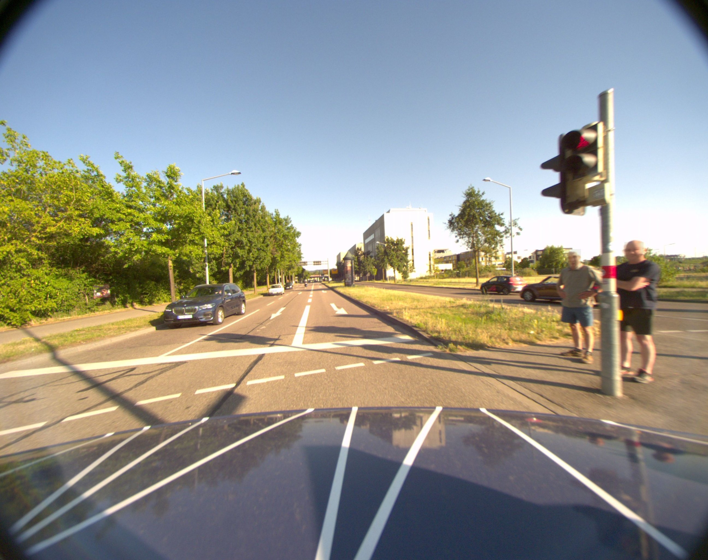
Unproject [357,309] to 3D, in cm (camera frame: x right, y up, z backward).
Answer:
(13, -133, -1250)

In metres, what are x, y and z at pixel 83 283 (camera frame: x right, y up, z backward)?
(-15.24, -0.04, -13.93)

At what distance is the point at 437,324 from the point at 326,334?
333cm

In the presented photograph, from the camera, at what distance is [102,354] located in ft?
23.2

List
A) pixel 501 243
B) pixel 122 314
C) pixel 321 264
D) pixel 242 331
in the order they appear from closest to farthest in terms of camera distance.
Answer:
pixel 242 331 → pixel 122 314 → pixel 501 243 → pixel 321 264

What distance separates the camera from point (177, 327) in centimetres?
1028

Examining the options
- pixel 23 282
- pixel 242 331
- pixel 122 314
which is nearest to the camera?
pixel 242 331

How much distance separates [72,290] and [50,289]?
271 centimetres

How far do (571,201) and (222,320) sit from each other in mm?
11488

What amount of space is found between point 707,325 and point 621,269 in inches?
244

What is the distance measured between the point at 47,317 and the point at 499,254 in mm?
35759

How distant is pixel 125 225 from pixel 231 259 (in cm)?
1032

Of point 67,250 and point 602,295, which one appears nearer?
point 602,295

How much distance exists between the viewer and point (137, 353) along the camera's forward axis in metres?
6.88

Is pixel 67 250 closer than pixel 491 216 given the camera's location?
Yes

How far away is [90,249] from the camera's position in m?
13.5

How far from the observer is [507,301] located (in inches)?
503

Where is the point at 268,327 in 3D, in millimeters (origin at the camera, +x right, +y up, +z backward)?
(-3279, -1712, -9439)

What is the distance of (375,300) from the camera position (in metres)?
13.6

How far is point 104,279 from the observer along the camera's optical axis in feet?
53.0

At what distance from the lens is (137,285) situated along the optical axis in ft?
59.6

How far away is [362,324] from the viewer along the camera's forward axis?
8.32 meters
